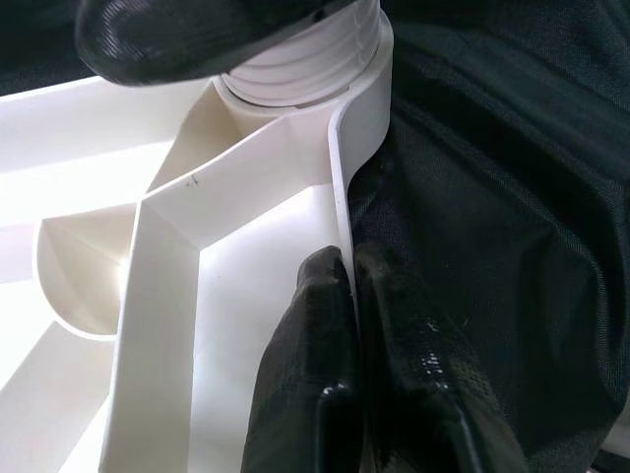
the spot at pixel (77, 215) z-depth (centimetres):
13
the spot at pixel (506, 152) camera depth (centimetres):
14
depth reading for the spot at pixel (256, 266) (centimetres):
14
depth of the spot at pixel (162, 231) (centimetres):
13
